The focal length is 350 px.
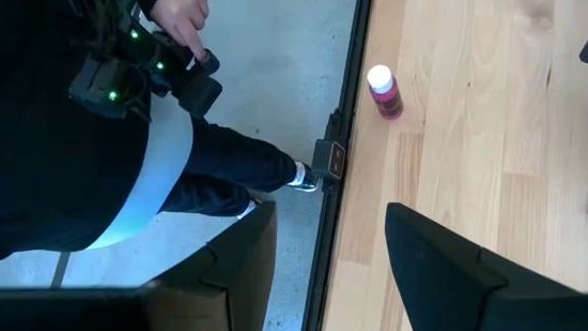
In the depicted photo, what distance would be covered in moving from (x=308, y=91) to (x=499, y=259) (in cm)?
149.1

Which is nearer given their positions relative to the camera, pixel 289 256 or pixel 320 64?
pixel 289 256

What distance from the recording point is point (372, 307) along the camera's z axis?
1.421 ft

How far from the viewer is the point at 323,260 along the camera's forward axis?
468 mm

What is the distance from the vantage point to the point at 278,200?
4.766ft

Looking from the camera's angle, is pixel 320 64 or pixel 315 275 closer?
pixel 315 275

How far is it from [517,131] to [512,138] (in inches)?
0.44

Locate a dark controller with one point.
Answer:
(138, 70)

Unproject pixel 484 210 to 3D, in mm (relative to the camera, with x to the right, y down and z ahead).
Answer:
(227, 53, 407)

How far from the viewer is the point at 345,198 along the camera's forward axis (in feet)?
1.575

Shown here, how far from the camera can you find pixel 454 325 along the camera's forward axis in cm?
6.8

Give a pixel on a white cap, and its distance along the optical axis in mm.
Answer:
(380,75), 393 mm

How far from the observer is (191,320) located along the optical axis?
4.6 centimetres

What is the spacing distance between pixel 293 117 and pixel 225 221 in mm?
541

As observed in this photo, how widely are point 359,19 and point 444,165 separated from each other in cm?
26.2

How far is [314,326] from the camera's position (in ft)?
1.489

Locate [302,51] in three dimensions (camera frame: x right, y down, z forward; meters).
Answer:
(0.037, -0.520, 1.580)

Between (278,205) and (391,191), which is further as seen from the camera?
(278,205)

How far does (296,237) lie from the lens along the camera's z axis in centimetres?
138.7
